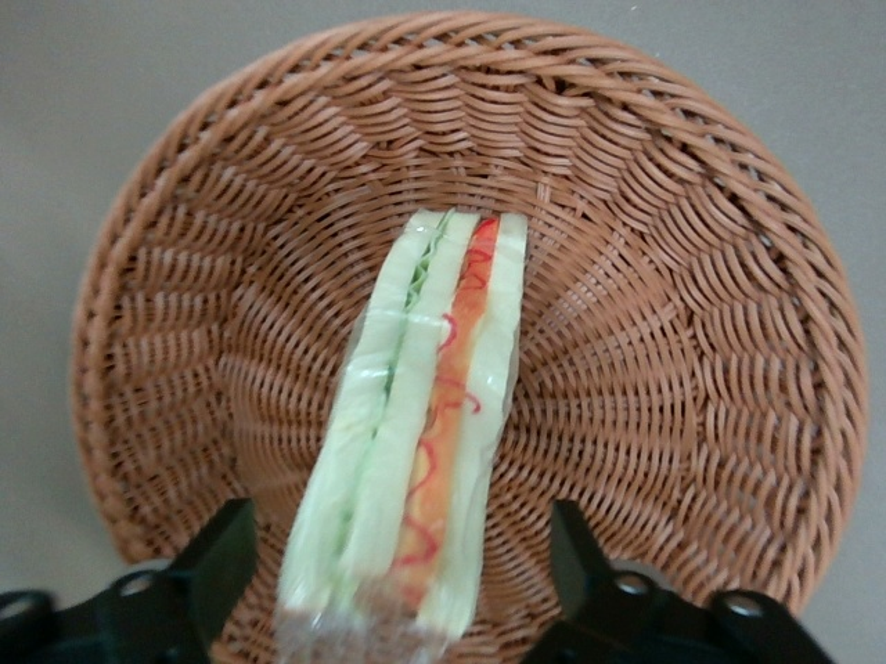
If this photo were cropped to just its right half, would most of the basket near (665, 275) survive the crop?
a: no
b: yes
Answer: b
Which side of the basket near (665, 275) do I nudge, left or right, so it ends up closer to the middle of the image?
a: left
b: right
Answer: b
